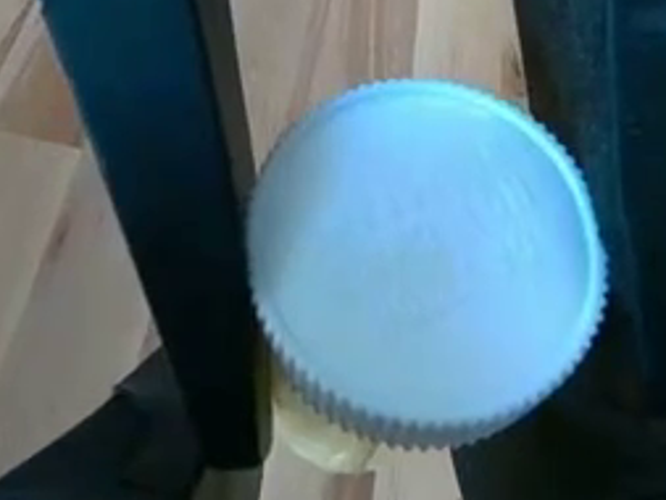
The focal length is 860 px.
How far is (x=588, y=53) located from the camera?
0.233ft

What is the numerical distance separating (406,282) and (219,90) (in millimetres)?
21

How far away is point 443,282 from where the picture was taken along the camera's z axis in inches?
2.68

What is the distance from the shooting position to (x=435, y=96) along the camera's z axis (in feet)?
0.233

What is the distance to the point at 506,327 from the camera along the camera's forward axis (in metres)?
0.068

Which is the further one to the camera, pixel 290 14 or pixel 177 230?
pixel 290 14

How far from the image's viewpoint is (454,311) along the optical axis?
6.8cm

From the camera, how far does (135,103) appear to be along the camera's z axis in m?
0.064

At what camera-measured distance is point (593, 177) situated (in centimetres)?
7.3

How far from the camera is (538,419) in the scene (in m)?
0.077

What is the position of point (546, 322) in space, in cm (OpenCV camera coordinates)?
(1.7, 0.6, 6.9)

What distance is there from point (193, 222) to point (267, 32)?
0.338m

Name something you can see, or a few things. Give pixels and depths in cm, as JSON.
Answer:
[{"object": "white cap", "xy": [425, 259], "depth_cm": 6.8}]

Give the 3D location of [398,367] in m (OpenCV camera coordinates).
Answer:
(0.005, 0.009, 0.067)

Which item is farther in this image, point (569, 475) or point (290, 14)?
point (290, 14)

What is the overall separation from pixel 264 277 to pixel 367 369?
11 millimetres

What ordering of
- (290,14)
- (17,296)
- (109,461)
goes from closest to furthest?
(109,461) < (17,296) < (290,14)
